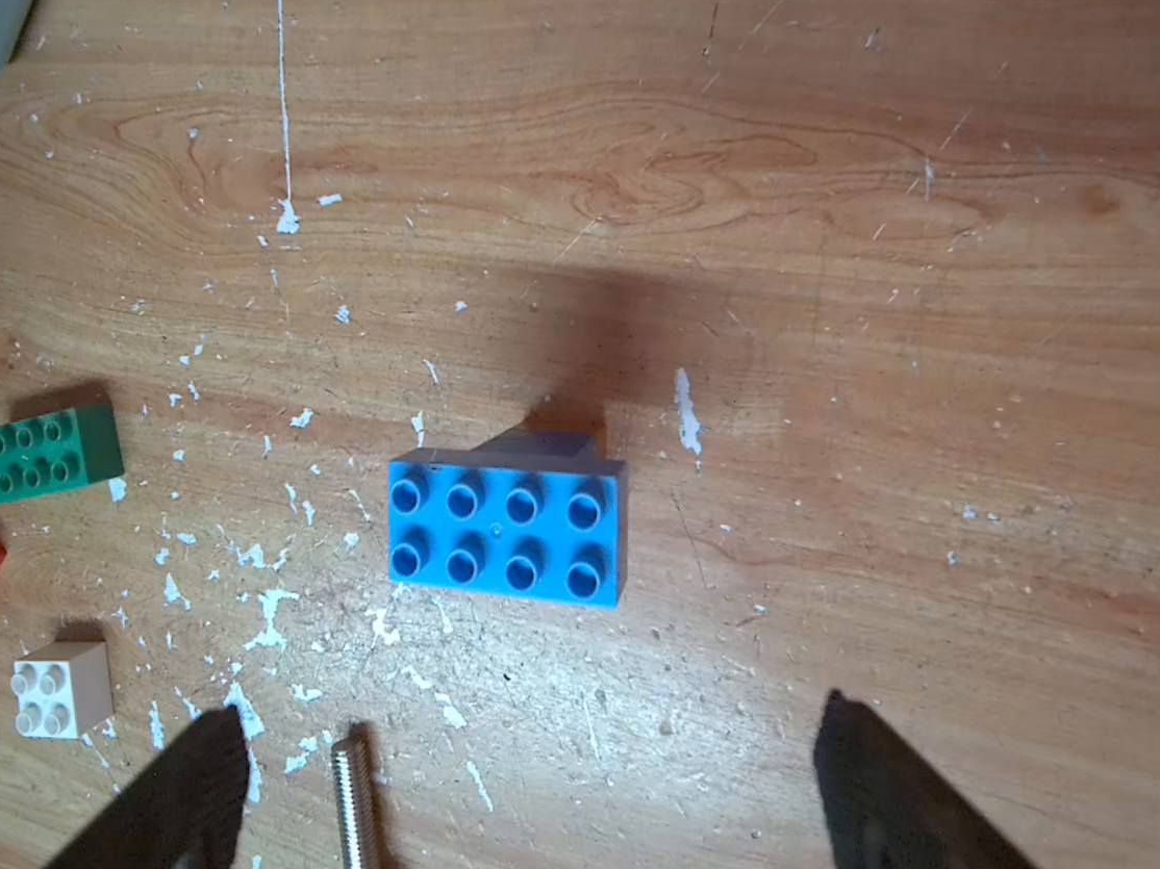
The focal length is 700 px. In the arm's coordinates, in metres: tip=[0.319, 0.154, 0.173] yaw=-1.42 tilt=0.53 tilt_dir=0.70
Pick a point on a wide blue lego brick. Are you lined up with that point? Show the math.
Wide blue lego brick: at (501, 524)
Going straight down, the gripper lands at: (638, 549)
Offset right in the picture ≈ -0.036 m
Offset up in the picture ≈ 0.005 m
Picture right, in the arm's axes = (cos(yaw), sin(yaw)) = (cos(-1.42), sin(-1.42)) = (0.150, -0.989)
Picture up, in the arm's axes = (-sin(yaw), cos(yaw)) = (0.989, 0.150)
Move = offset right × picture right + offset up × picture up = -0.036 × (0.150, -0.989) + 0.005 × (0.989, 0.150) = (0.000, 0.036) m
Goal = tip + move = (0.319, 0.154) + (0.000, 0.036) = (0.319, 0.190) m
Length of the move = √(0.000² + 0.036²) = 0.036 m
Lined up (within 0.02 m)? 0.036 ≥ 0.02, so no
